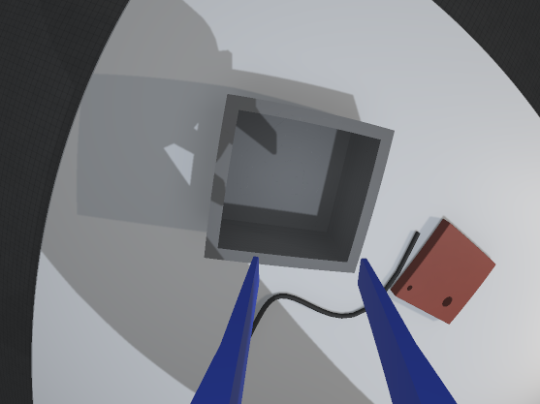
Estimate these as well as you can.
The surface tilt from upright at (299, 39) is 90°.
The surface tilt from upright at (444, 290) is 90°.
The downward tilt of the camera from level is 71°.
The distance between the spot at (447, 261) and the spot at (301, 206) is 16 centimeters.
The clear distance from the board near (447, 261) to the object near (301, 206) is 9 centimeters.
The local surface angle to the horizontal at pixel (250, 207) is 0°.
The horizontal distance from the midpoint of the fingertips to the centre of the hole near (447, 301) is 22 centimeters.
